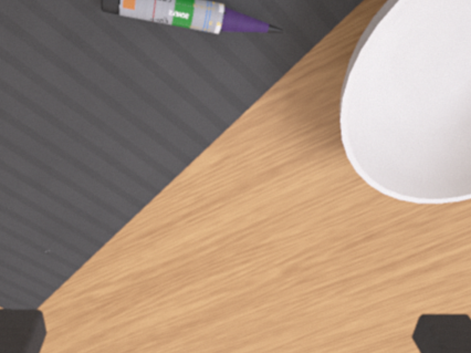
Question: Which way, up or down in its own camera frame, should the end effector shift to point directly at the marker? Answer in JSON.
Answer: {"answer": "up"}

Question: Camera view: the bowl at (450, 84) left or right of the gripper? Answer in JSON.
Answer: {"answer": "right"}

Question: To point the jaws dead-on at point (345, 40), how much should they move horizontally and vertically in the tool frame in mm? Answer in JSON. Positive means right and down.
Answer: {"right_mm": 80, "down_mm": -24}

